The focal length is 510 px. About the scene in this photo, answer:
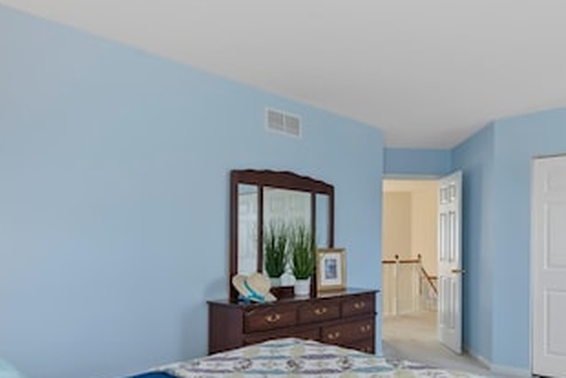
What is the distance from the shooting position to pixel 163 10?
296cm

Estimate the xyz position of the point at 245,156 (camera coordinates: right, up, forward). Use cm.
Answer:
(-25, 23, 406)

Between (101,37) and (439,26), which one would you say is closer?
(439,26)

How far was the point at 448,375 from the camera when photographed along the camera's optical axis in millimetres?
1925

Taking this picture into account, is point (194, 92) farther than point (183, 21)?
Yes

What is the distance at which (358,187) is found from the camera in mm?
4971

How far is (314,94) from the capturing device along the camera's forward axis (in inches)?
167

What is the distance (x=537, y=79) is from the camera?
3.58 meters

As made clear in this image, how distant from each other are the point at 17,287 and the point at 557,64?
352 centimetres

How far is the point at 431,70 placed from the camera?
3.53m

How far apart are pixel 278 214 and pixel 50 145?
1.69 meters

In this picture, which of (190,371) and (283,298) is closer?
(190,371)

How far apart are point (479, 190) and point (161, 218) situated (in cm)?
326

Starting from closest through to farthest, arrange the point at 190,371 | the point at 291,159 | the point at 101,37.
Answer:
the point at 190,371 < the point at 101,37 < the point at 291,159

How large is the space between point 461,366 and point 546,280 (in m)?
1.27

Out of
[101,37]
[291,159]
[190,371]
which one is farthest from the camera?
[291,159]

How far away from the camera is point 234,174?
3.93m

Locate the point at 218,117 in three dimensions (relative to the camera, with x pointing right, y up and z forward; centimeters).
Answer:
(-43, 49, 390)

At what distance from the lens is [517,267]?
175 inches

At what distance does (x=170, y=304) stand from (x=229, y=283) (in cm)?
50

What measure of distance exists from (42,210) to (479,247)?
3992mm

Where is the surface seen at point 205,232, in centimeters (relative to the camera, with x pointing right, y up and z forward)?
(-52, -33, 375)

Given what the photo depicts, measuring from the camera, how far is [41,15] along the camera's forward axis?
313 cm
